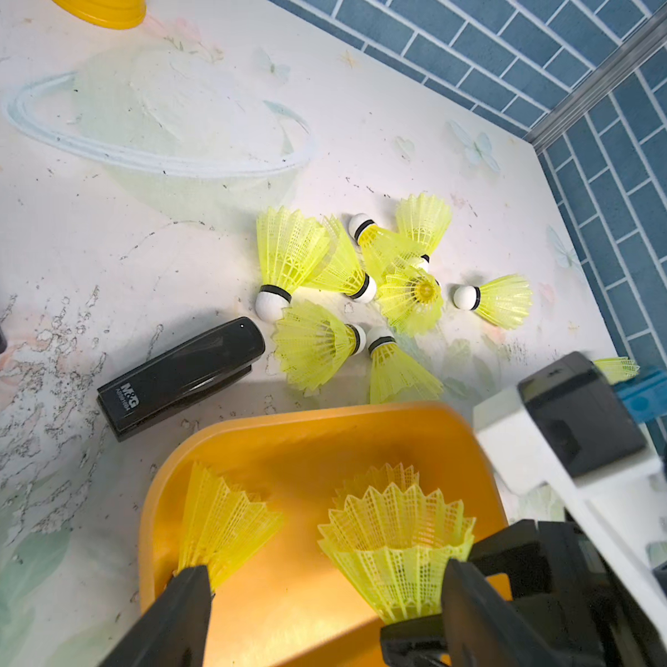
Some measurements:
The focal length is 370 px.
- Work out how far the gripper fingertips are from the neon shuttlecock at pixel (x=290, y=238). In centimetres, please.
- 24.1 cm.
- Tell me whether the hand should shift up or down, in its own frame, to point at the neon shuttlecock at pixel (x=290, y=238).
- Up.
